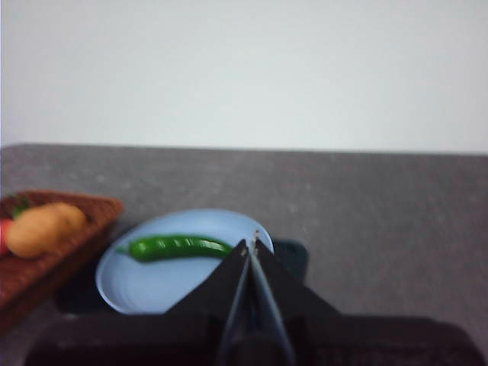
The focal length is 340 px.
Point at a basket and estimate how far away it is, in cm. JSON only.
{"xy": [53, 260], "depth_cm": 35.8}
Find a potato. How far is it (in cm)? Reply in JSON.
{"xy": [42, 227], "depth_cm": 41.8}
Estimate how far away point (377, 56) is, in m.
0.66
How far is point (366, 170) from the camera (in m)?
0.65
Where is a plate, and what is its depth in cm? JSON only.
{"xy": [153, 286], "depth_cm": 39.1}
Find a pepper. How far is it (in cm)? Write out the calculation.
Location: (179, 247)
Edges: (127, 250), (228, 244)
Size in the image = √((228 − 127)² + (250 − 244)²) = 101 px
Physical size ≈ 12.2 cm
Distance from the camera = focal length × physical size / size in the image = 340 × 12.2 / 101 = 41.1 cm
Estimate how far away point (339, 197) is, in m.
0.56
